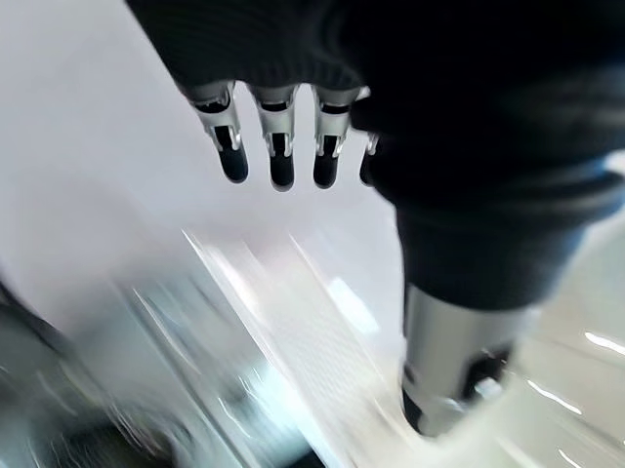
2 cm — is pixel (578,82) closer than that to the camera? Write 1 for yes and 0 for no.
Answer: 0
How far from the camera would you say pixel (144,314) is? I need it in centimetres. Roughly is fine. Leave out the unit.
Answer: 48
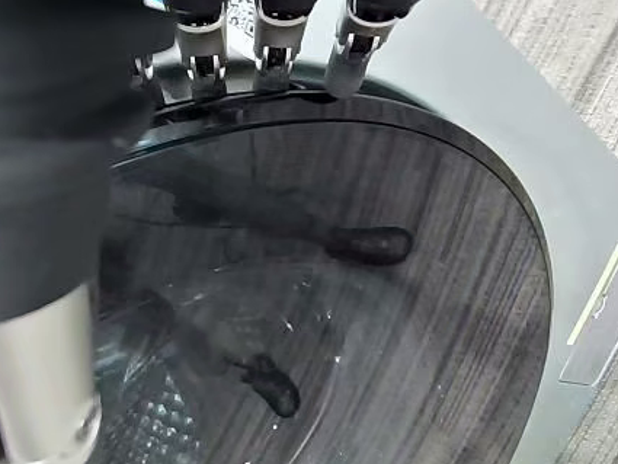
28 cm — is pixel (199,64) closer than that to the camera? Write 1 for yes and 0 for no.
Answer: 1
How far from the camera would you say pixel (112,250) is? I need it in centimetres. Roughly is fine. Leave out the unit.
Answer: 17
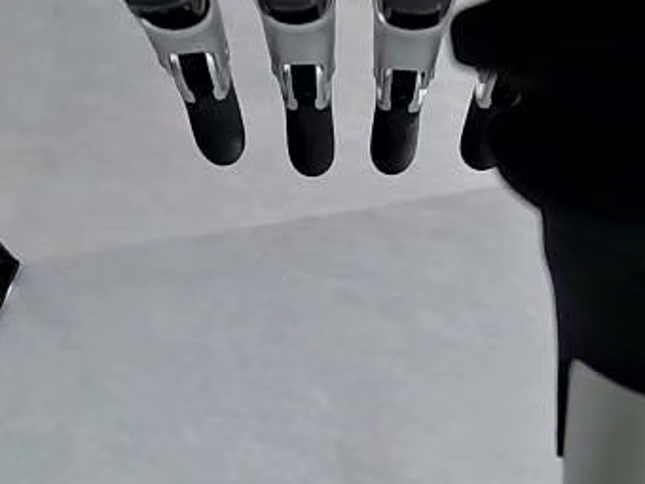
200 cm — is pixel (171,209) closer than that to the camera? Write 1 for yes and 0 for no.
Answer: 1
How far from the camera would you say pixel (469,181) is? I need it in centimetres. Roughly is fine. Leave out the unit.
Answer: 112
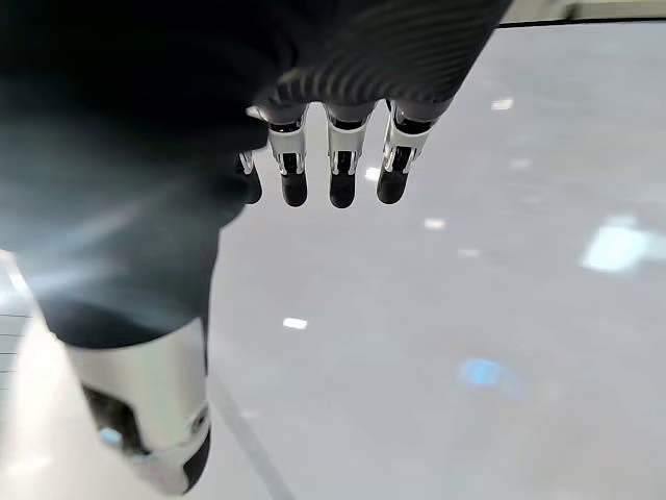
100 cm — is pixel (322,407) closer than that to the camera? Write 1 for yes and 0 for no.
Answer: 1
How far from the camera would you say pixel (598,421) is? I need it in centimetres. Roughly is fine. Leave out the unit.
Answer: 33
